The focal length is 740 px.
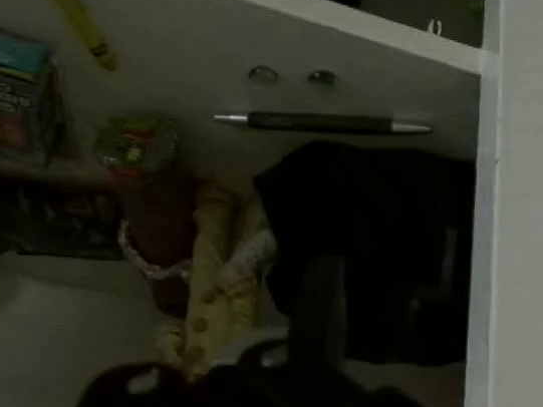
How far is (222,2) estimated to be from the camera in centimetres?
39.7

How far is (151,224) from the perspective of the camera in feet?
1.681

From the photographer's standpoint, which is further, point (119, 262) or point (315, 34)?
point (119, 262)

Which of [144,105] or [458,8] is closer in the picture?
[144,105]

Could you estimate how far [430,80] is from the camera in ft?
1.335

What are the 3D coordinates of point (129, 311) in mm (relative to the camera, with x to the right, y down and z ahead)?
(-128, 100, 725)

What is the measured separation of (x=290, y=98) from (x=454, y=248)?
0.134 metres

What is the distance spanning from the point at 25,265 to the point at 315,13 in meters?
0.423

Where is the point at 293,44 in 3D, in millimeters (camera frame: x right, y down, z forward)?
(13, -88, 410)

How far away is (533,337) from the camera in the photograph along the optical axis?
282 millimetres

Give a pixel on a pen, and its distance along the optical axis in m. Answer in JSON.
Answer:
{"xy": [321, 124], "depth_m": 0.451}

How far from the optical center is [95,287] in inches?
28.35

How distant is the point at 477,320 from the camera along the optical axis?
301mm

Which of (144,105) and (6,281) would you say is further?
(6,281)

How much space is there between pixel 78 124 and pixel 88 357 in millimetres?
270

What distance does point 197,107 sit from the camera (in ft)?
1.544

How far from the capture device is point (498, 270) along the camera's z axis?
296 millimetres

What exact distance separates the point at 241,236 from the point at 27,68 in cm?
17.0
